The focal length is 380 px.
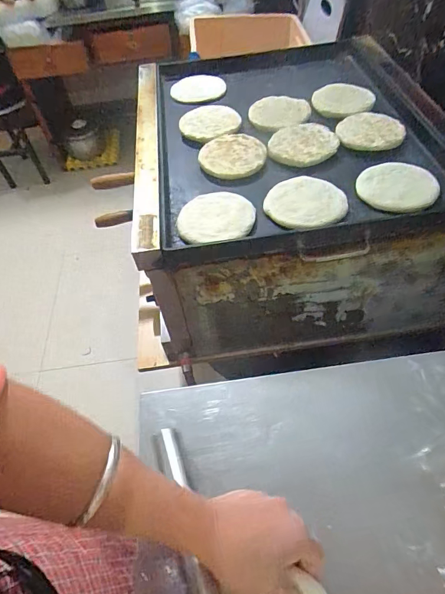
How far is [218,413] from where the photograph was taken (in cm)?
45.5

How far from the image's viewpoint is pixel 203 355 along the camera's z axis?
2.630ft

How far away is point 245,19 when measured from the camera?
126.6cm

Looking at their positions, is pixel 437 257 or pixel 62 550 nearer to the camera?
pixel 62 550

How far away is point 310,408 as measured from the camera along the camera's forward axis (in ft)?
1.456

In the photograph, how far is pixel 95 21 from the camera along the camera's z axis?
1.598m

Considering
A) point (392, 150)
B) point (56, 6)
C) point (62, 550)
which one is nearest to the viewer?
point (62, 550)

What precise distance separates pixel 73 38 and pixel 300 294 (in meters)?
1.592

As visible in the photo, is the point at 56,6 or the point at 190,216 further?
the point at 56,6

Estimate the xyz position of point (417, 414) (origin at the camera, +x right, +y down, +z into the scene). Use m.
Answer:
(0.215, 0.129, 0.424)

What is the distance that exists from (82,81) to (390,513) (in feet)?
7.279

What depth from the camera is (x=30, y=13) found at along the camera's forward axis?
1.461 meters

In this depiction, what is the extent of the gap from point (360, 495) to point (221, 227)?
410mm

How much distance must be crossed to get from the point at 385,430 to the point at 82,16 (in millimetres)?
1856

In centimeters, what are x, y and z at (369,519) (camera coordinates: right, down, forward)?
(14.4, 21.7, 37.6)

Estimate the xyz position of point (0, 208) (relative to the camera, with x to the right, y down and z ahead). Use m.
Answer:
(-1.253, -0.501, 2.168)

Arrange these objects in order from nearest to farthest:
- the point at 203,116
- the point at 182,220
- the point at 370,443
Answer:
the point at 370,443 < the point at 182,220 < the point at 203,116

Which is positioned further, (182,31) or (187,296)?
(182,31)

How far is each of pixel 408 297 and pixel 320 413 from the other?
38.7 centimetres

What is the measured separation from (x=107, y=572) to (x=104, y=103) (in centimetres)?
220.0

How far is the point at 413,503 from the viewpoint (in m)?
0.376

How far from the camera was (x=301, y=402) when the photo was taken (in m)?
0.450

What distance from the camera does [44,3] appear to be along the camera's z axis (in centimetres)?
147.2
